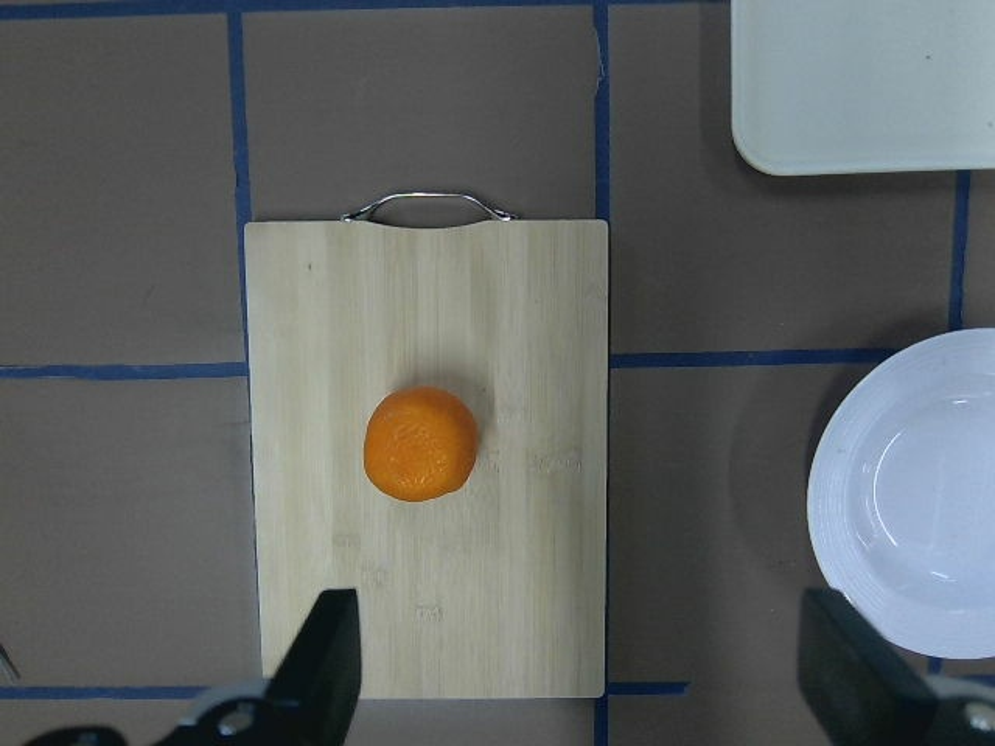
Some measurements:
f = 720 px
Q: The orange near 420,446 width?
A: 6.9 cm
